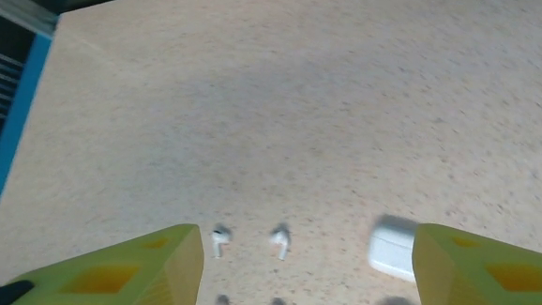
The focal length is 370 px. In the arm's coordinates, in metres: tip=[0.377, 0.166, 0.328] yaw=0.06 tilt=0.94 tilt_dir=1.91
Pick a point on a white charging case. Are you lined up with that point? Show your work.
White charging case: pixel (390, 245)
Spot straight below the gripper: (420, 263)
Offset right in the picture ≈ -0.024 m
Offset up in the picture ≈ 0.015 m
Picture right, in the arm's axes = (cos(yaw), sin(yaw)) = (cos(0.06), sin(0.06)) = (0.998, 0.060)
Picture up, in the arm's axes = (-sin(yaw), cos(yaw)) = (-0.060, 0.998)
Move = offset right * picture right + offset up * picture up = -0.024 * (0.998, 0.060) + 0.015 * (-0.060, 0.998) = (-0.025, 0.014) m
Goal = tip + move = (0.377, 0.166) + (-0.025, 0.014) = (0.352, 0.180) m
Length of the move = sqrt((-0.025)^2 + 0.014^2) = 0.029 m
Lined up (within 0.02 m)? 0.029 >= 0.02, so no
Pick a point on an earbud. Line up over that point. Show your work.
Earbud: pixel (279, 237)
Spot straight below the gripper: (420, 263)
Offset right in the picture ≈ -0.146 m
Offset up in the picture ≈ 0.028 m
Picture right, in the arm's axes = (cos(yaw), sin(yaw)) = (cos(0.06), sin(0.06)) = (0.998, 0.060)
Picture up, in the arm's axes = (-sin(yaw), cos(yaw)) = (-0.060, 0.998)
Move = offset right * picture right + offset up * picture up = -0.146 * (0.998, 0.060) + 0.028 * (-0.060, 0.998) = (-0.147, 0.019) m
Goal = tip + move = (0.377, 0.166) + (-0.147, 0.019) = (0.230, 0.185) m
Length of the move = sqrt((-0.147)^2 + 0.019^2) = 0.148 m
Lined up to begin with (within 0.02 m)? 0.148 >= 0.02, so no
